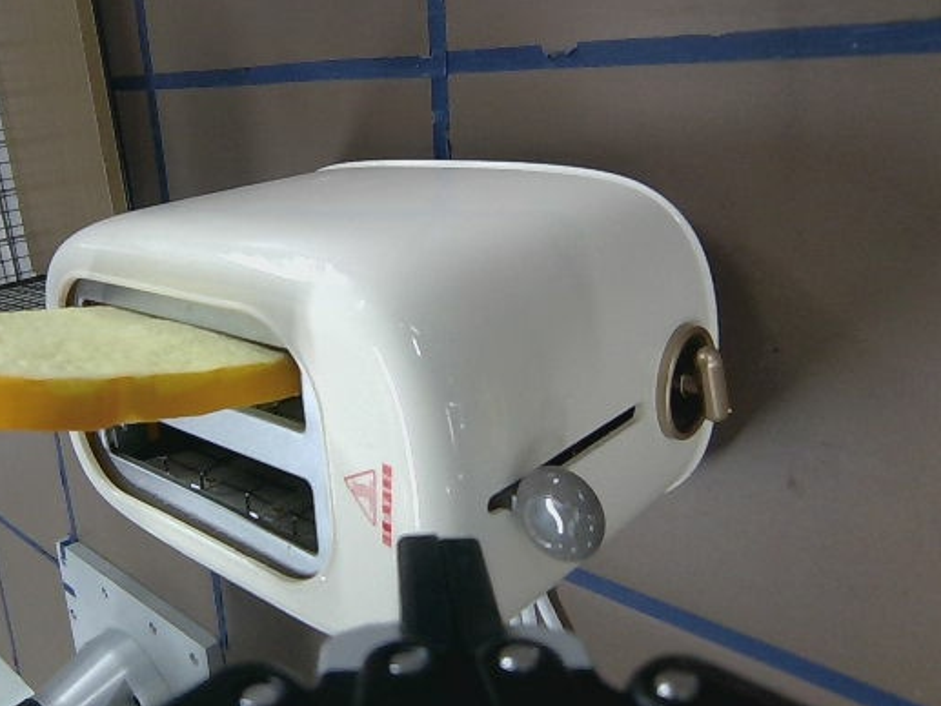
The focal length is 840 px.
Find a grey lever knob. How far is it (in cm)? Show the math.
Position in the image: (557, 514)
Opposite edges: (528, 476), (594, 552)
Apparent size = sqrt((594 - 528)**2 + (552 - 476)**2) = 101 px
Actual size ~ 2.5 cm
Distance = focal length * actual size / apparent size = 840 * 2.5 / 101 = 20.8 cm
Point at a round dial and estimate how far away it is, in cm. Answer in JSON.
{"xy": [696, 384], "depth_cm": 28.5}
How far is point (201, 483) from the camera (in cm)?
32.4
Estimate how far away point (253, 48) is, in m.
0.469
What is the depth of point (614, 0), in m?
0.319
